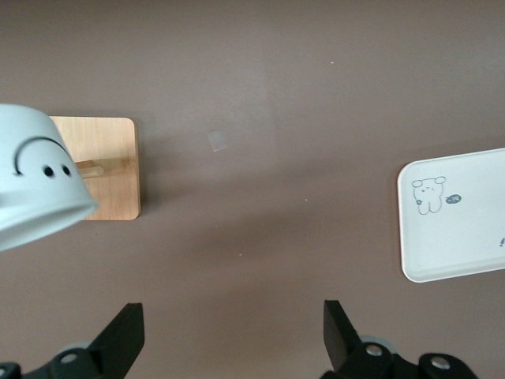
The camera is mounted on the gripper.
<question>Specify the displacement of the fingertips to the white cup at [44, 195], resolved along the gripper's left-right, up-down and forward-back axes. [mm] Tell me briefly.</question>
<answer>Estimate: 140 millimeters left, 56 millimeters up and 56 millimeters forward.</answer>
